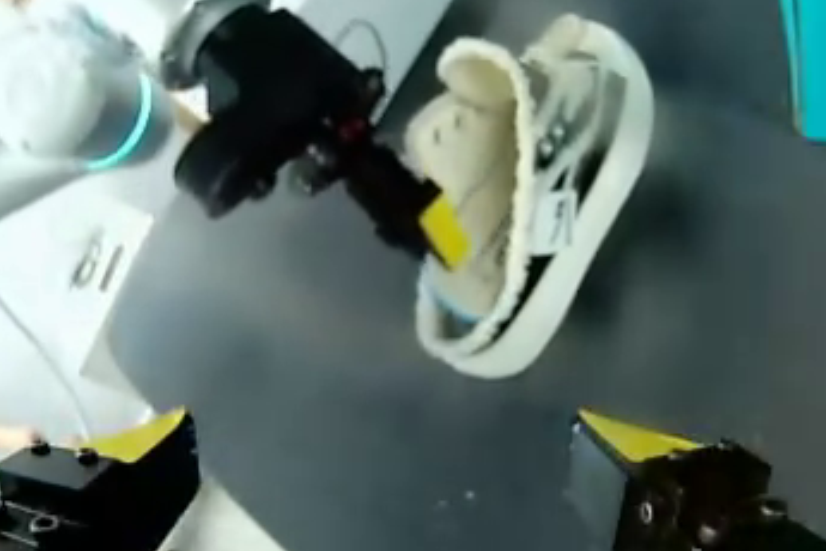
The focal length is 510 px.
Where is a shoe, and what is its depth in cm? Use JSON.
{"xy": [532, 142], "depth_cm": 24.5}
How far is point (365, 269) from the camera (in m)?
0.419
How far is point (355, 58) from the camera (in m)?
0.481
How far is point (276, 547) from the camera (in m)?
1.173
